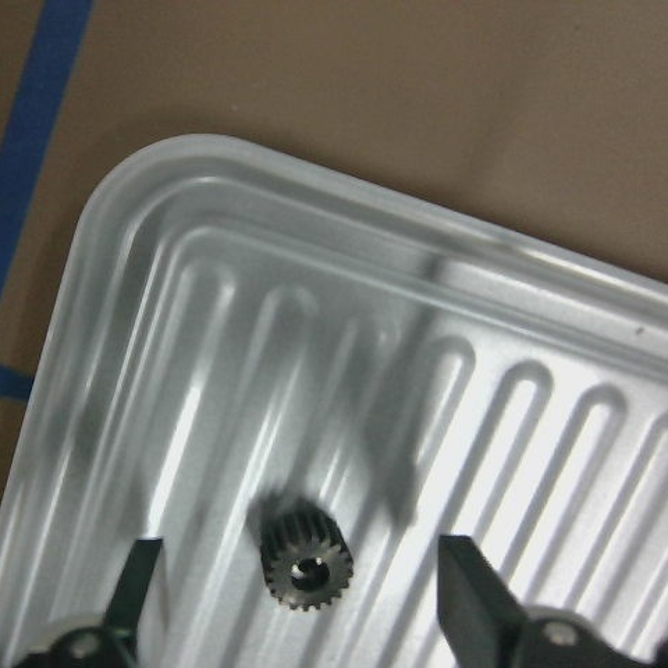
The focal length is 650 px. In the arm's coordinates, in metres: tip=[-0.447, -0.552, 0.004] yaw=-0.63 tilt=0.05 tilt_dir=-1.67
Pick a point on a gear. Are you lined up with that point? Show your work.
Gear: at (306, 557)
Where the gripper would land: (299, 567)
Offset right in the image ≈ 0.001 m
Offset up in the image ≈ 0.003 m
Image right, in the arm's axes = (cos(yaw), sin(yaw)) = (cos(-0.63), sin(-0.63)) = (0.808, -0.589)
Image up, in the arm's axes = (-sin(yaw), cos(yaw)) = (0.589, 0.808)
Move = offset right × image right + offset up × image up = 0.001 × (0.808, -0.589) + 0.003 × (0.589, 0.808) = (0.003, 0.002) m
Target = tip + move = (-0.447, -0.552) + (0.003, 0.002) = (-0.444, -0.550) m
Length of the move = √(0.003² + 0.002²) = 0.004 m
Lined up (within 0.02 m)? 0.004 < 0.02, so yes
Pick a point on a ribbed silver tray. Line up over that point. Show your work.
Ribbed silver tray: at (279, 326)
Where the gripper would land: (299, 567)
Offset right in the image ≈ -0.004 m
Offset up in the image ≈ 0.060 m
Image right, in the arm's axes = (cos(yaw), sin(yaw)) = (cos(-0.63), sin(-0.63)) = (0.808, -0.589)
Image up, in the arm's axes = (-sin(yaw), cos(yaw)) = (0.589, 0.808)
Move = offset right × image right + offset up × image up = -0.004 × (0.808, -0.589) + 0.060 × (0.589, 0.808) = (0.032, 0.051) m
Target = tip + move = (-0.447, -0.552) + (0.032, 0.051) = (-0.415, -0.501) m
Length of the move = √(0.032² + 0.051²) = 0.060 m
Lined up to begin with (within 0.02 m)? 0.060 ≥ 0.02, so no
